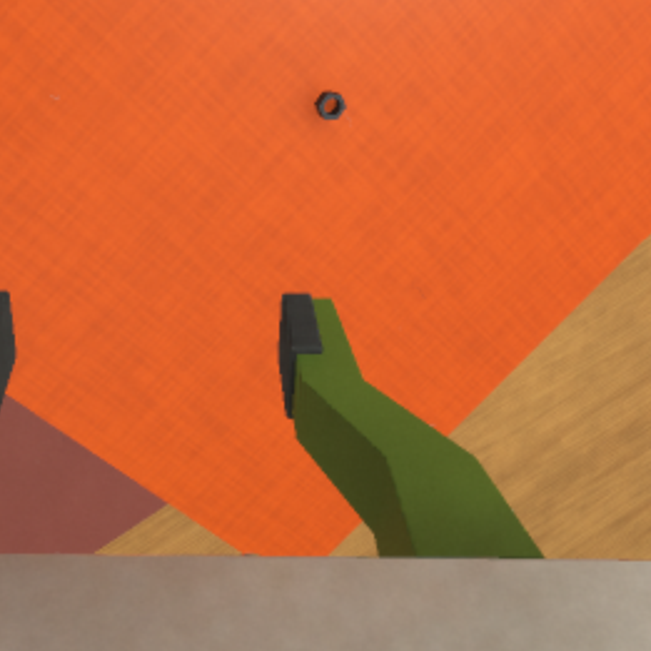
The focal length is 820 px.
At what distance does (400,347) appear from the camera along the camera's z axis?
495 millimetres

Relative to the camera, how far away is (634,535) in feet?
6.510

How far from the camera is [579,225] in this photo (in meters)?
0.502

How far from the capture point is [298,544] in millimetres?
534

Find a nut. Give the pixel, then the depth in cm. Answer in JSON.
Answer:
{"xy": [337, 108], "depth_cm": 40.7}

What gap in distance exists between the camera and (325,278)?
45.5 cm

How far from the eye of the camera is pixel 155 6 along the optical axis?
354mm
